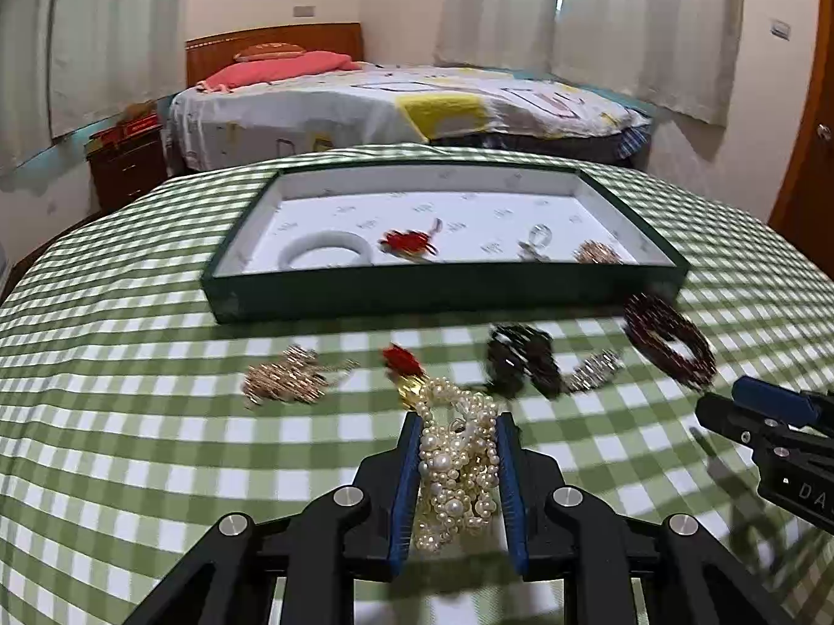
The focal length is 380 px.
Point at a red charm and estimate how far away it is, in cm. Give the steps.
Location: (399, 360)
Opposite edges: (387, 348), (413, 375)
Apparent size = √((413 - 387)² + (375 - 348)²) = 37 px
True size ≈ 1.8 cm
Depth = focal length · true size / apparent size = 380 · 1.8 / 37 = 18.5 cm
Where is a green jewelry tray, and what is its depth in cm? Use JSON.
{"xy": [488, 207], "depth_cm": 35.4}
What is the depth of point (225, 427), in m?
0.15
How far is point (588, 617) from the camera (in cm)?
4.3
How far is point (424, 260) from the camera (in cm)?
27.0
